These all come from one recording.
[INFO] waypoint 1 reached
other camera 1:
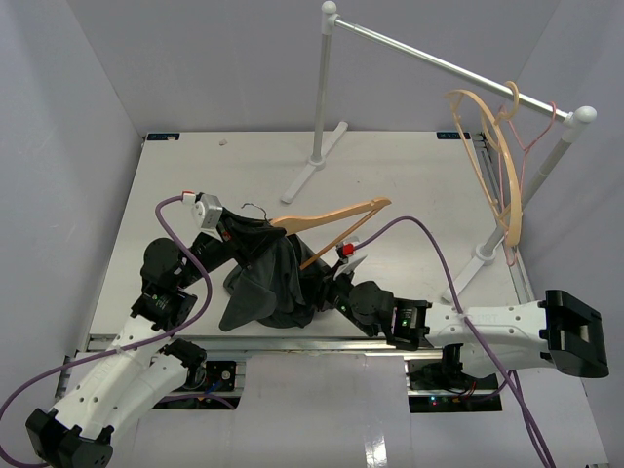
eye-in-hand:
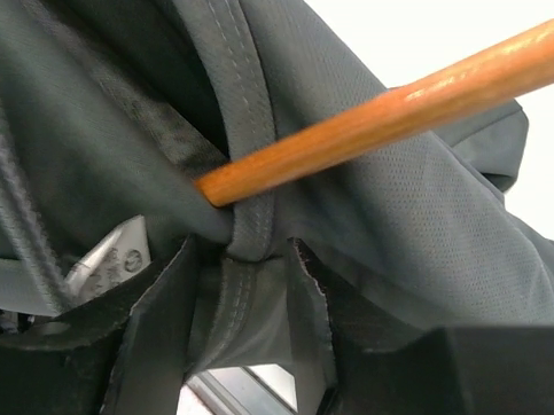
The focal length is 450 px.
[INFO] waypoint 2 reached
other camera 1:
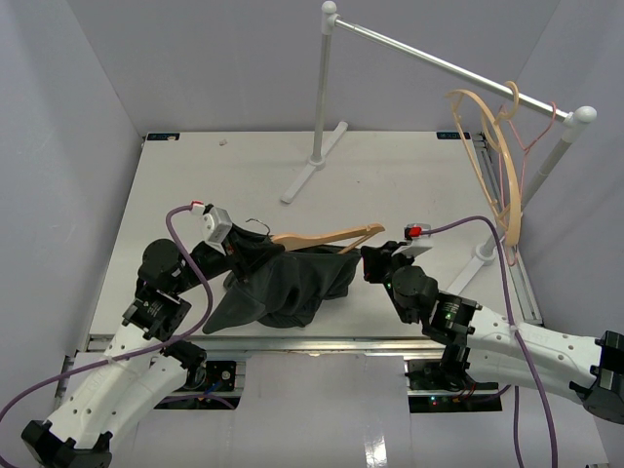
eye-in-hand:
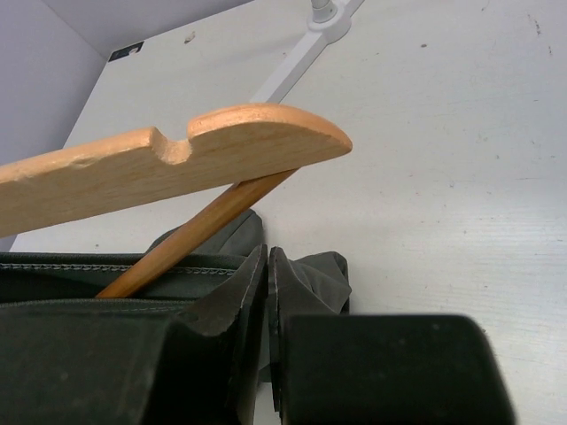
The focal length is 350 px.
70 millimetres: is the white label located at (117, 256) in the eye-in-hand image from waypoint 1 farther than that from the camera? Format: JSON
{"result": true}
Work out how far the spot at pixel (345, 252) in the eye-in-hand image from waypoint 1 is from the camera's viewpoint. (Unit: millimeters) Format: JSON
{"result_mm": 149}
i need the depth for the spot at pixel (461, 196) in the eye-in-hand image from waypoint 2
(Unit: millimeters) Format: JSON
{"result_mm": 318}
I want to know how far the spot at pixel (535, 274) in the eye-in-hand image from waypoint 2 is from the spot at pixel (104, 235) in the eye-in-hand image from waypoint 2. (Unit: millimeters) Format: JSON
{"result_mm": 541}
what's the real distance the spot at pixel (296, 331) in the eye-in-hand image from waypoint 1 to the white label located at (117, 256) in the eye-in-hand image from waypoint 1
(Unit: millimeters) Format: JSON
{"result_mm": 56}
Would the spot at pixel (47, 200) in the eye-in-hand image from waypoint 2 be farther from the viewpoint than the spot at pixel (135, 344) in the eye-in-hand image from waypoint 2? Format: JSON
{"result": true}
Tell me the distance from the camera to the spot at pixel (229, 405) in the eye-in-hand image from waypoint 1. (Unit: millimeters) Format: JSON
{"result_mm": 331}
